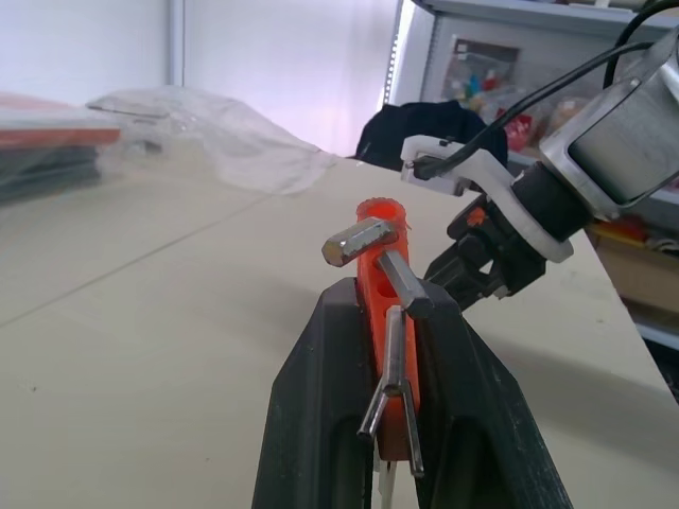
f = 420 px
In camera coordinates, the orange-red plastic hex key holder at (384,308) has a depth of 73 millimetres.
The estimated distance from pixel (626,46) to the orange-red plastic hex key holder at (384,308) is 236 millimetres.
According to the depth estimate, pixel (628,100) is 198 millimetres from the camera.
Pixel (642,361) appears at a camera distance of 307 millimetres.
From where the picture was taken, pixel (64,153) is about 373 millimetres away.
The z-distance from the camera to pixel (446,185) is 246 millimetres.
